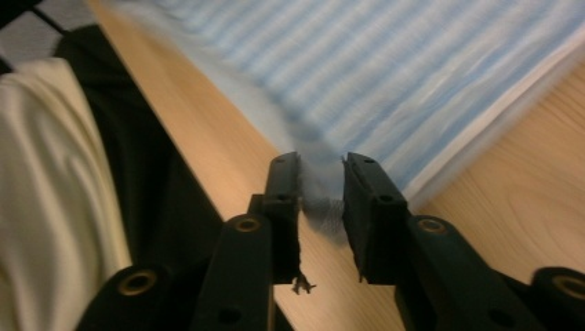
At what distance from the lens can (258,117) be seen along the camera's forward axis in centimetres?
19.5

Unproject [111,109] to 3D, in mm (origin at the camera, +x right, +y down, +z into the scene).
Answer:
(-148, -45, 243)

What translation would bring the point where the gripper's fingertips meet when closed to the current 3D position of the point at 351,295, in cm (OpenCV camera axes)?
(2.1, 6.0, 3.9)

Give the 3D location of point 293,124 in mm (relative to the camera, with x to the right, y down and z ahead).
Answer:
(1, -25, 186)

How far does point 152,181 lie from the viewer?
0.221m

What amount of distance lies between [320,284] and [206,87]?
0.500 ft

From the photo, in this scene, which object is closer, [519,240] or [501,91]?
[519,240]

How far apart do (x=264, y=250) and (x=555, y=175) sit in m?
0.158

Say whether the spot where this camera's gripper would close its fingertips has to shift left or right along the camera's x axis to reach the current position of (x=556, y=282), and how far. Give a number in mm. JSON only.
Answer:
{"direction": "right", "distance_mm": 41}

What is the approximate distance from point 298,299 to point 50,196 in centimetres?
19.6

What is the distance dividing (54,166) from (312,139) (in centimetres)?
20.0

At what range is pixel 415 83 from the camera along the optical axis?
0.174 m

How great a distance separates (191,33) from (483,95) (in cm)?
20.9

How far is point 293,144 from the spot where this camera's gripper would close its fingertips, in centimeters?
7.3

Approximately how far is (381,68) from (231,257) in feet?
0.523

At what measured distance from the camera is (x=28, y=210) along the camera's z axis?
0.692 feet

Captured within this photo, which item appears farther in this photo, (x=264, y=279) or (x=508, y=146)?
(x=508, y=146)

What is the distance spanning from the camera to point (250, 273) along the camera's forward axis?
0.056 m

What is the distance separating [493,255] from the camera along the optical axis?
0.141m

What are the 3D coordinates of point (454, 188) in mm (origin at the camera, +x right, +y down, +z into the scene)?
(84, 12, 154)

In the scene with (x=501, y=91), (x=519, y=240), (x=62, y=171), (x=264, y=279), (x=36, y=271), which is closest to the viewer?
(x=264, y=279)

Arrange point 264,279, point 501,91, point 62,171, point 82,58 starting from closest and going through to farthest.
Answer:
point 264,279
point 501,91
point 62,171
point 82,58

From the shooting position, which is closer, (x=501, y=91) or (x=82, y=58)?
(x=501, y=91)

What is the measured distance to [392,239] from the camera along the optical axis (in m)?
0.077

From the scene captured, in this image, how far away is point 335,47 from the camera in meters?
0.195

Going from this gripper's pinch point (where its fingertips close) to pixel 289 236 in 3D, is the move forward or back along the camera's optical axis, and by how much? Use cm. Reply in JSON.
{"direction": "back", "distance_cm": 3.4}

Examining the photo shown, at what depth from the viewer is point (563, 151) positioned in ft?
0.483
